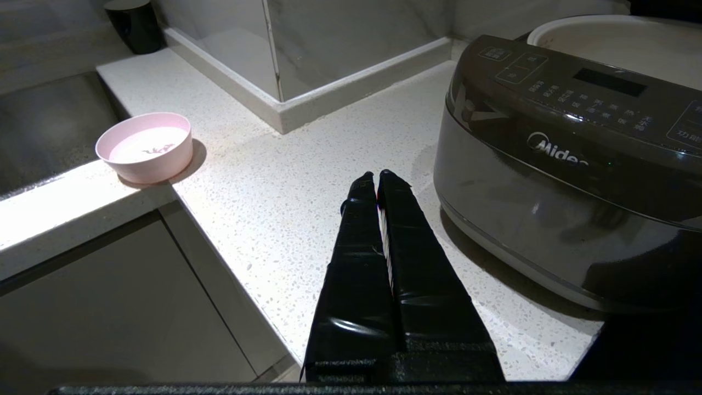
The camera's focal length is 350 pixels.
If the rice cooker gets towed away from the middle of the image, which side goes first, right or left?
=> Right.
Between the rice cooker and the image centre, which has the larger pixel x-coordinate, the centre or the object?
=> The object.
